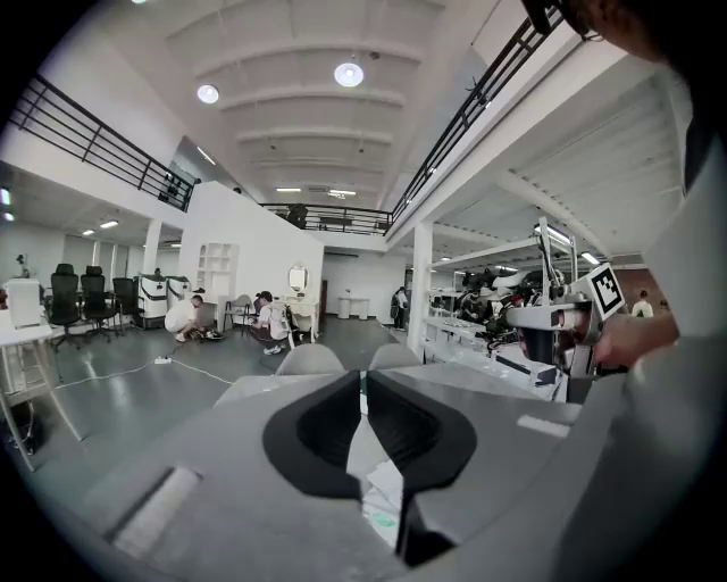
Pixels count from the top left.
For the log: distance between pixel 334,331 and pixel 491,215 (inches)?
175.1 in
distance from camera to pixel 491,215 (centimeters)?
269.9 cm
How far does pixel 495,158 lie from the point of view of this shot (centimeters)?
109.3 cm
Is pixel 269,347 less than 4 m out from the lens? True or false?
true
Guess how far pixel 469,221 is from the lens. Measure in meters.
3.162 m
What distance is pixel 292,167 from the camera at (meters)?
5.597 m
